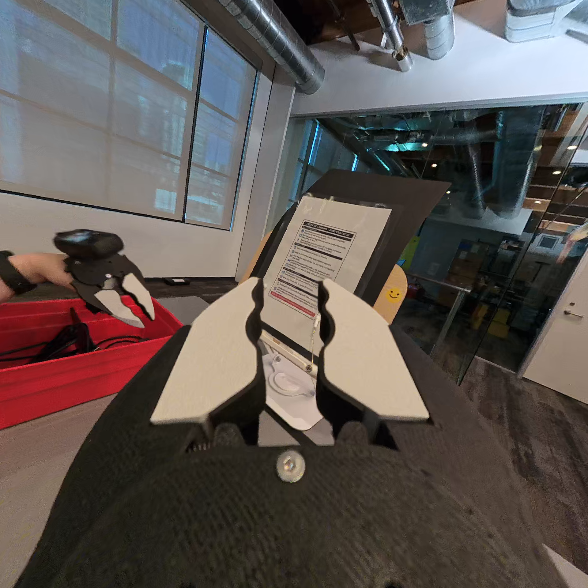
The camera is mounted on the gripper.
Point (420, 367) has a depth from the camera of 3 inches.
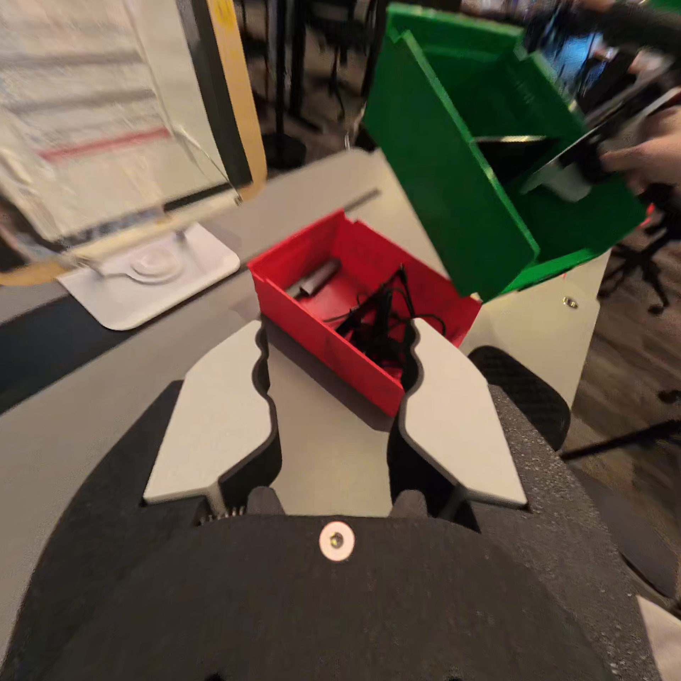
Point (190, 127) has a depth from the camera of 13 inches.
